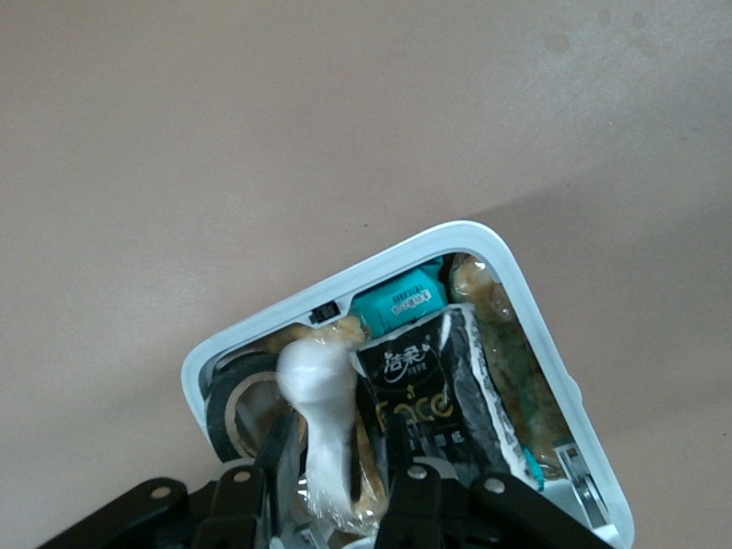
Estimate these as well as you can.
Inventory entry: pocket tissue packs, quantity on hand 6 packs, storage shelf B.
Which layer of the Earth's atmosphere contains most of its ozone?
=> The stratosphere contains most of the ozone in the Earth's atmosphere.
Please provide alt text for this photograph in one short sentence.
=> A black gripper reaches over a pale container filled with a roll of tape and assorted packaged items.
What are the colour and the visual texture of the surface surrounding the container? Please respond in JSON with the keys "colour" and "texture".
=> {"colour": "beige", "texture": "mostly smooth"}
Camera-to-point @ (321, 400) range? Answer in mm.
=> approx. 174 millimetres
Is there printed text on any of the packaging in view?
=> Yes, there is.
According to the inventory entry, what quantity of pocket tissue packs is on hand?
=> 6 packs
